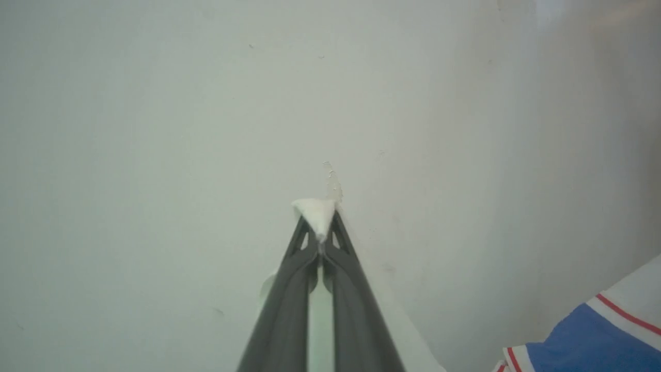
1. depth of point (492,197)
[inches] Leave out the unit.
15.0
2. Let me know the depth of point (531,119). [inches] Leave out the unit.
19.9
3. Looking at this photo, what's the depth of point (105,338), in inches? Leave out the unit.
10.0
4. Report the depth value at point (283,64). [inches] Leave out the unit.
12.2
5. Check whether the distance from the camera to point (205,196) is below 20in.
Yes
